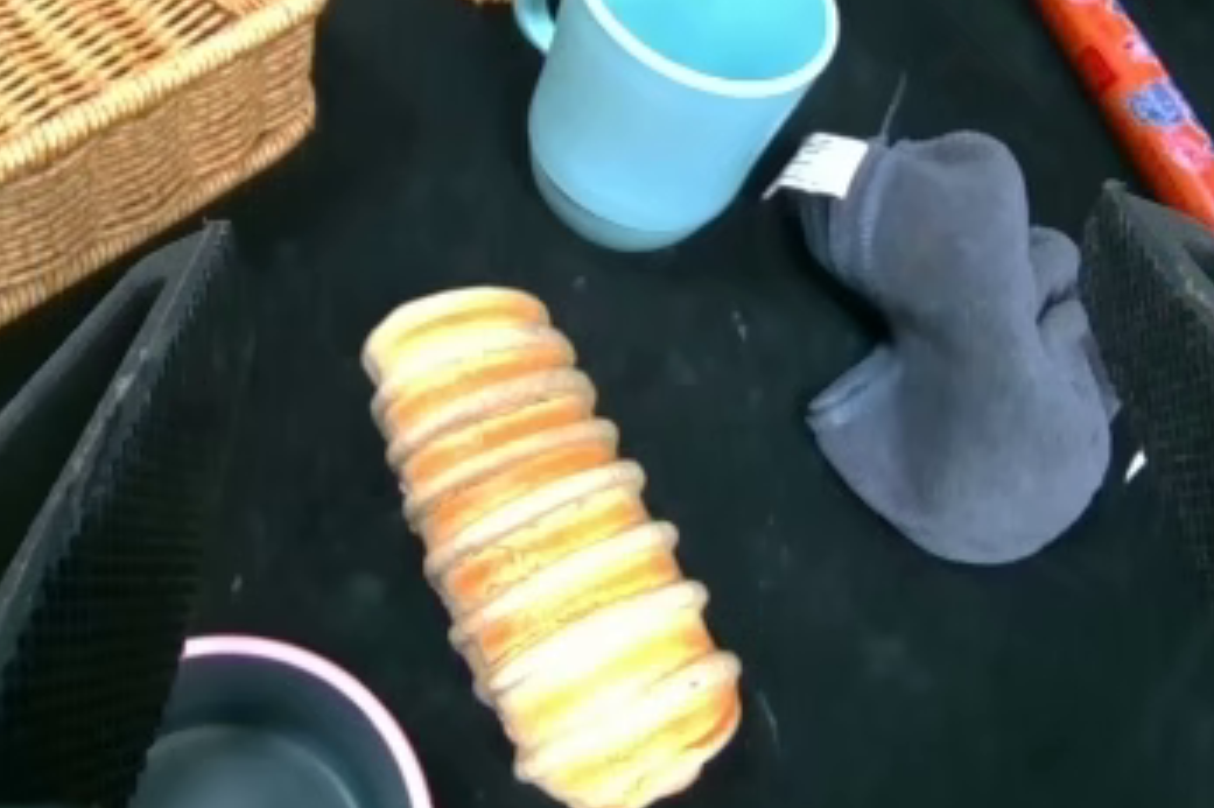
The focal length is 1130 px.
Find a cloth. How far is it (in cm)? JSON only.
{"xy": [963, 421], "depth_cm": 34.4}
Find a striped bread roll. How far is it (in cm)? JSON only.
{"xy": [607, 676], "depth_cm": 27.1}
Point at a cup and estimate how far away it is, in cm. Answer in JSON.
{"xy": [652, 89], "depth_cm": 31.1}
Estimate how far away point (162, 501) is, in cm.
9.7
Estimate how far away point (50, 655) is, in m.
0.076
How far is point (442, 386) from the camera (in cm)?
30.2
